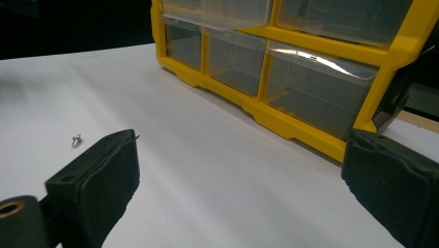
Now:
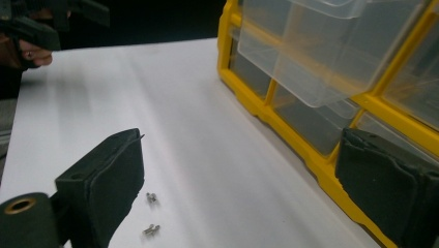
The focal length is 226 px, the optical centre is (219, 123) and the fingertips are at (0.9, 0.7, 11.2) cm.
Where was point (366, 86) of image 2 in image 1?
[264, 18]
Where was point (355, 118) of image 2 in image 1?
[266, 48]
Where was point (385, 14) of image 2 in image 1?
out of view
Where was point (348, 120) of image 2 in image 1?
[261, 52]
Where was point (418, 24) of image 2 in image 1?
out of view
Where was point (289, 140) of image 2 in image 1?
[226, 95]
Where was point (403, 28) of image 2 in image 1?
out of view
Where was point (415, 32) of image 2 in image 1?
out of view
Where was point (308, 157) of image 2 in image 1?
[243, 102]
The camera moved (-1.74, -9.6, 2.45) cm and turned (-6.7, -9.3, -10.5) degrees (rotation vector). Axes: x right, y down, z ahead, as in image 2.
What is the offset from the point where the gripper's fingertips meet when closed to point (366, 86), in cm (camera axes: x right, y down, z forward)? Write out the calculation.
Match in image 1: (264, 18)
Lens distortion: small
Corrected for the turn = (264, 18) rotated by (6.7, 9.3, 10.5) degrees = (332, -8)
Parallax in y = -8 - 86 = -94 px
Pixels from centre = -8 - 123 = -131 px
Depth = (focal length × move down - pixels from centre × move ahead) / parallax = (226 × (-9.6) - (-131) × 2.45) / (-94) = (-2169.6 - (-320.95)) / (-94) = -1848.65 / (-94) = 19.7 cm
Right of the camera = (x - centre x) × depth / focal length = (366 - 219) × 19.7 / 226 = 12.8 cm
Down from the camera = (y - centre y) × depth / focal length = (86 - 123) × 19.7 / 226 = -3.2 cm
Offset = (right, down, depth) - fingertips = (12.8, -3.2, 19.7) - (0.9, 0.7, 11.2) = (11.9, -3.9, 8.5) cm
If I closed now, would that point be between the fingertips? no
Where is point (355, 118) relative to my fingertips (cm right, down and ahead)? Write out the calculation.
Match in image 1: (266, 48)
Lens distortion: small
Corrected for the turn = (266, 48) rotated by (6.7, 9.3, 10.5) degrees = (326, 27)
Parallax in y = 27 - 118 = -91 px
Pixels from centre = 27 - 123 = -96 px
Depth = (focal length × move down - pixels from centre × move ahead) / parallax = (226 × (-9.6) - (-96) × 2.45) / (-91) = (-2169.6 - (-235.2)) / (-91) = -1934.4 / (-91) = 21.3 cm
Right of the camera ≈ 13.0 cm
Down from the camera ≈ -0.5 cm
Offset = (right, down, depth) - fingertips = (13.0, -0.5, 21.3) - (0.9, 0.7, 11.2) = (12.1, -1.2, 10.1) cm
If I closed now, would that point be between the fingertips? no
